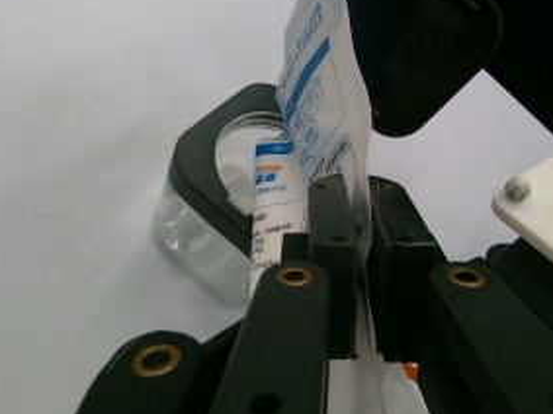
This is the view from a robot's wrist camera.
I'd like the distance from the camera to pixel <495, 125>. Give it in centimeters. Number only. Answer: 40.5
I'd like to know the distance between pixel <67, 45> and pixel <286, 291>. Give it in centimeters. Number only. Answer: 26.4
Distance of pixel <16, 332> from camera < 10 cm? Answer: Nope
